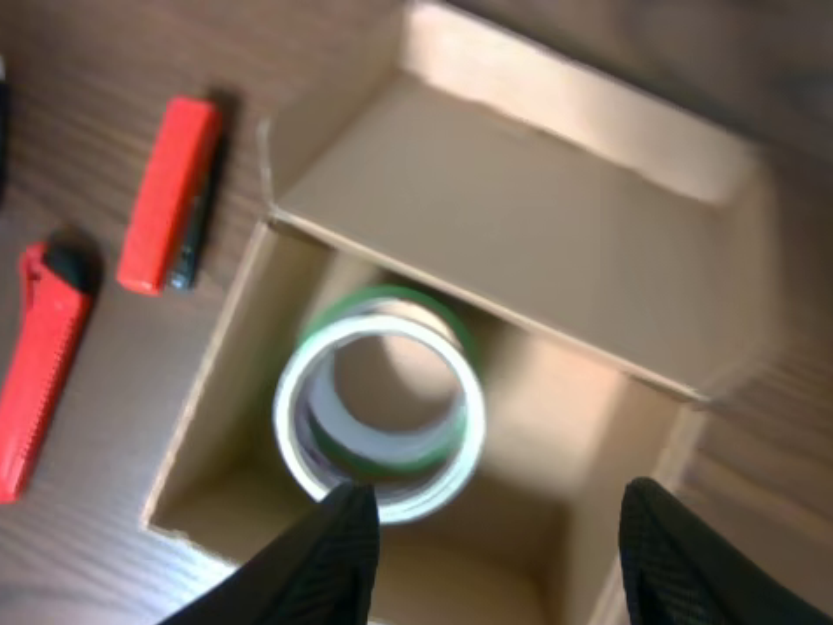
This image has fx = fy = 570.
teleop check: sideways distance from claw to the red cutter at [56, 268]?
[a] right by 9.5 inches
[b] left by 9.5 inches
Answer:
[b] left by 9.5 inches
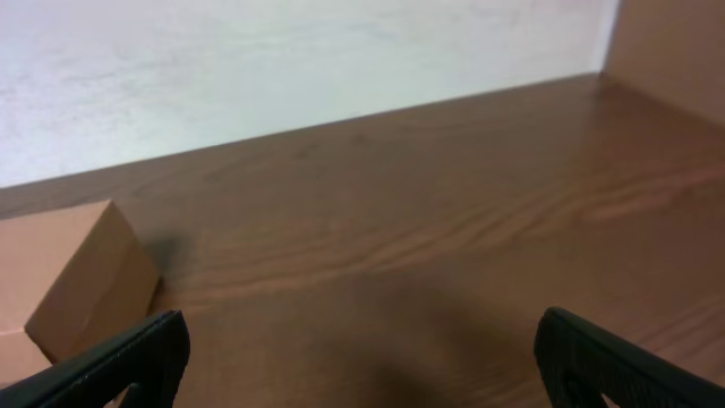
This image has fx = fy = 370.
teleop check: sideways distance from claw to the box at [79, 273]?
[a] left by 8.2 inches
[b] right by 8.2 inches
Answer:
[a] left by 8.2 inches
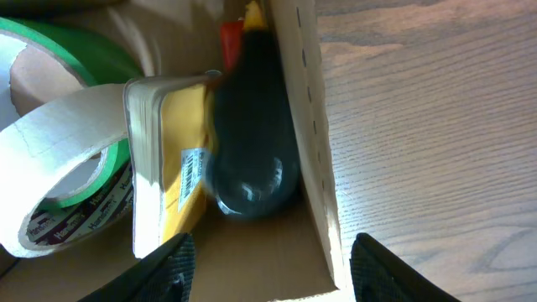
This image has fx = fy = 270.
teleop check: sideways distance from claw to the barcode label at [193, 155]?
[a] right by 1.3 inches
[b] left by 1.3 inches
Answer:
[b] left by 1.3 inches
